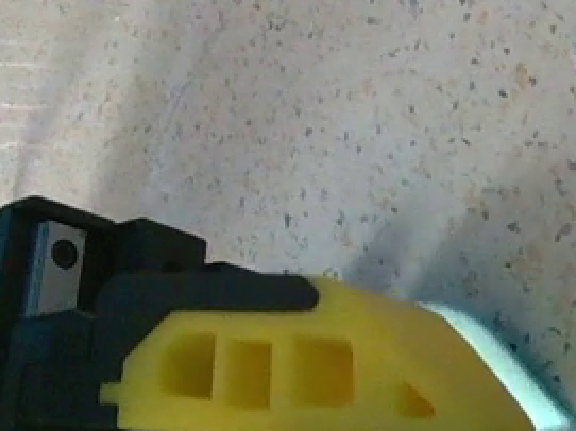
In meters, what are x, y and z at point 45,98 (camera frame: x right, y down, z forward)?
(-0.125, -0.061, 0.446)

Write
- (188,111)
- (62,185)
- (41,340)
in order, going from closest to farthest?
1. (41,340)
2. (188,111)
3. (62,185)

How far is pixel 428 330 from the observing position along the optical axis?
13.3 centimetres

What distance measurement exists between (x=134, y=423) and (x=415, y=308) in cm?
5.0

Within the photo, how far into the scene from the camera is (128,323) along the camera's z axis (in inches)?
5.55

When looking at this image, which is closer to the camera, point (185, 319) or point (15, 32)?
point (185, 319)

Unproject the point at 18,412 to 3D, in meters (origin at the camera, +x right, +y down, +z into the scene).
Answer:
(-0.046, 0.034, 0.146)

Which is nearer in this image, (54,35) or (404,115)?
(404,115)

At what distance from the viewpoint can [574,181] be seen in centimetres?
16.7

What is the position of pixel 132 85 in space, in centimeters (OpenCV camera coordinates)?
(-6.4, -5.4, 35.3)

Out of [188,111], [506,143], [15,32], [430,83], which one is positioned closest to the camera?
[506,143]

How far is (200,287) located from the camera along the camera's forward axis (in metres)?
0.138

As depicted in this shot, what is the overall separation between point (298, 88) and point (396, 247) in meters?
0.064

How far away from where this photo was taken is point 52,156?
0.442 m

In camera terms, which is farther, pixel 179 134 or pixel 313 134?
pixel 179 134

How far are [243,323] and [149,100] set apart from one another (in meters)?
0.221

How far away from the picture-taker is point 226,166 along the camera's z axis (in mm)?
289

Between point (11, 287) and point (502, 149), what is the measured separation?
0.351 ft

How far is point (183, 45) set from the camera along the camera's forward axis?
1.028ft

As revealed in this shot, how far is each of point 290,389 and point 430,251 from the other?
87 millimetres

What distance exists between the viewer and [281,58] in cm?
25.8

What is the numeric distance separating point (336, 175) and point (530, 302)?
0.250 feet

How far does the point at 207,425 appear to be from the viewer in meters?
0.129
